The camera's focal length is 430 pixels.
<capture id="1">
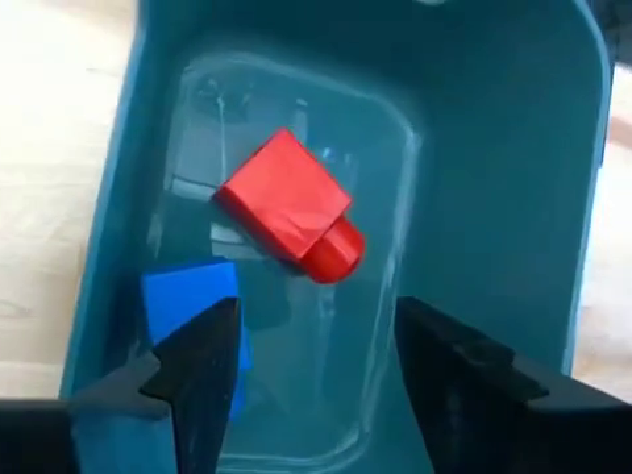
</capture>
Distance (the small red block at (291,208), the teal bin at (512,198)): 8.0 cm
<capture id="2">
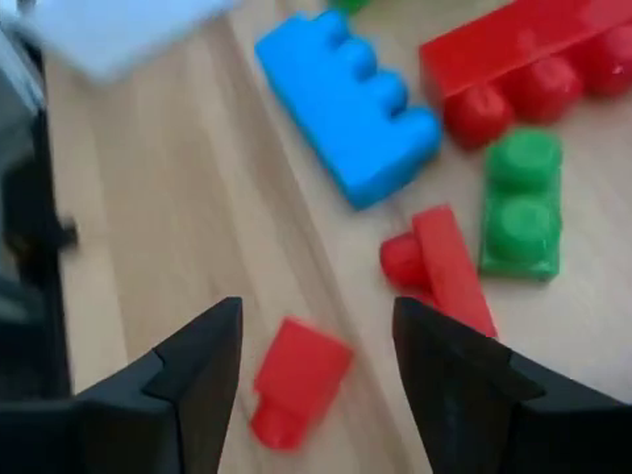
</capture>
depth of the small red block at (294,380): 18.8 cm
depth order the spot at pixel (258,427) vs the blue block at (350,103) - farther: the blue block at (350,103)
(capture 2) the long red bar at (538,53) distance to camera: 20.8 cm
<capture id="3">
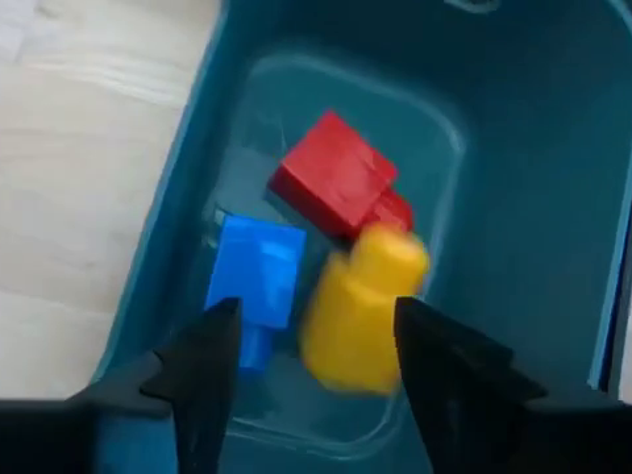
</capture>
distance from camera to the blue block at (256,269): 15.2 cm
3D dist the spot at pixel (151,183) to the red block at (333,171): 7.9 cm
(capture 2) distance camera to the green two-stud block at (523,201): 18.0 cm
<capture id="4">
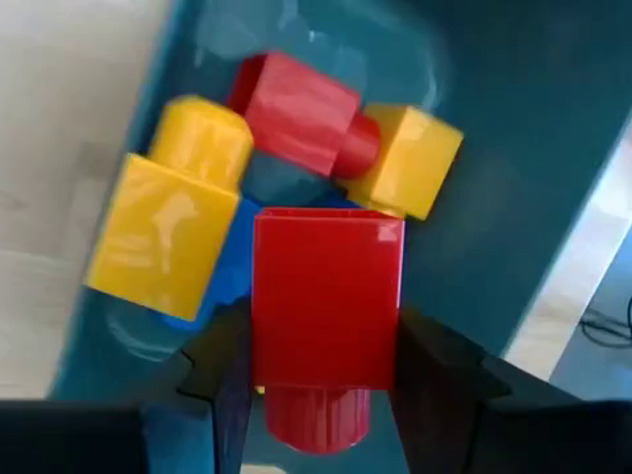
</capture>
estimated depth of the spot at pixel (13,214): 14.3 cm
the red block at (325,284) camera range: 8.8 cm
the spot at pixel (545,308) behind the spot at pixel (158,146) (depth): 19.3 cm
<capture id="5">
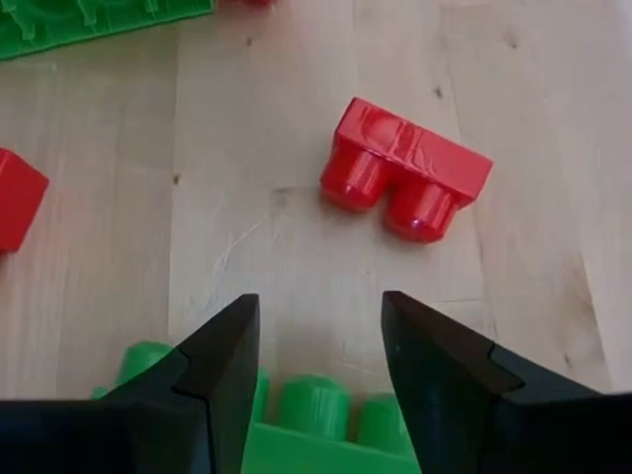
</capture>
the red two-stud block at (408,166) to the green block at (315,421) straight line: 10.5 cm
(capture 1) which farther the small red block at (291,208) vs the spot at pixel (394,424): the spot at pixel (394,424)
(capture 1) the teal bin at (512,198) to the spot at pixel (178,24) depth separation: 2.2 cm
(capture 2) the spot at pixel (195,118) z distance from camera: 29.9 cm
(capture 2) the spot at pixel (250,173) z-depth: 27.0 cm
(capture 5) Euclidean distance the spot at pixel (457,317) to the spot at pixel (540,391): 13.2 cm
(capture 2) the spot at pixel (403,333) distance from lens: 9.9 cm
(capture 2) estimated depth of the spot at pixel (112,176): 30.4 cm
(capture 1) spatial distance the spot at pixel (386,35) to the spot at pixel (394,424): 15.8 cm
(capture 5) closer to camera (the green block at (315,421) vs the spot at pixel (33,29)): the green block at (315,421)
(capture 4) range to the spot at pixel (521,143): 17.1 cm
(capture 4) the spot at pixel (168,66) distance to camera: 14.6 cm
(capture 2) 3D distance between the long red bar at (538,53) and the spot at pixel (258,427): 21.6 cm
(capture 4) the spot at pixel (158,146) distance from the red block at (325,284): 6.1 cm
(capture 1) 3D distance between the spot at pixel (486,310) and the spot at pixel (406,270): 4.3 cm
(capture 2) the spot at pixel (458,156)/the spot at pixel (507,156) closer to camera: the spot at pixel (507,156)
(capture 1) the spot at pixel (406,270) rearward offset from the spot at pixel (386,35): 3.4 cm
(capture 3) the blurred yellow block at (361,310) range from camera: 15.4 cm
